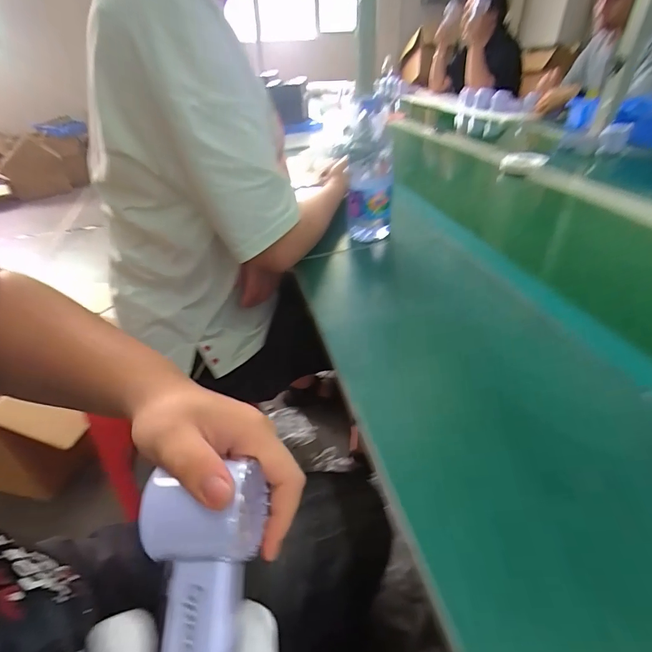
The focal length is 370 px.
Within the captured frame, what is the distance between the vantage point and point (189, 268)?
1.804 ft

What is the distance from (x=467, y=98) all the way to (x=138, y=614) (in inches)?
85.26

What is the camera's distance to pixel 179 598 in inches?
7.82

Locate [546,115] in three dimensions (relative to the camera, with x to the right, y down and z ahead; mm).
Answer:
(861, -823, 1442)

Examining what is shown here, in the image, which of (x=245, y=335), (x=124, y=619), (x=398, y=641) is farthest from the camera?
(x=398, y=641)

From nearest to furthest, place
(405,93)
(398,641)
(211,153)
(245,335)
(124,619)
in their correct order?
(124,619), (211,153), (245,335), (398,641), (405,93)

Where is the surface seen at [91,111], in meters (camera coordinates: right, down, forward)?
(-0.281, -0.256, 0.441)

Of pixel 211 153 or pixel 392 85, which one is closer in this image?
pixel 211 153

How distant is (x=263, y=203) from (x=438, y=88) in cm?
233.3

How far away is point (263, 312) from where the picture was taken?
658 millimetres

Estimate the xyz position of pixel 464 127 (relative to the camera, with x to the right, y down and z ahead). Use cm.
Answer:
(62.3, -89.3, 166.3)

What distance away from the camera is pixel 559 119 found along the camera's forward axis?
55.83 inches

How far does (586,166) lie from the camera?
1.047m

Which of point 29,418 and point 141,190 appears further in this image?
point 29,418

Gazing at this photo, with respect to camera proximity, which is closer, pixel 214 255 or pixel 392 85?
pixel 214 255

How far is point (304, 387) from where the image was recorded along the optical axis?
125.9 centimetres

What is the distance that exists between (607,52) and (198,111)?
6.080 ft

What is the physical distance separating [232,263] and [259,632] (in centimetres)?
43.4

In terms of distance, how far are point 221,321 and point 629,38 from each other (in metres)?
1.206

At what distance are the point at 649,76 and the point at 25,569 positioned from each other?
77.79 inches

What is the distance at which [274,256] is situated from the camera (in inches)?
19.80

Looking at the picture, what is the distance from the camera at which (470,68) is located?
208.2 centimetres

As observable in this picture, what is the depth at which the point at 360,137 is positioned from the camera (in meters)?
0.548
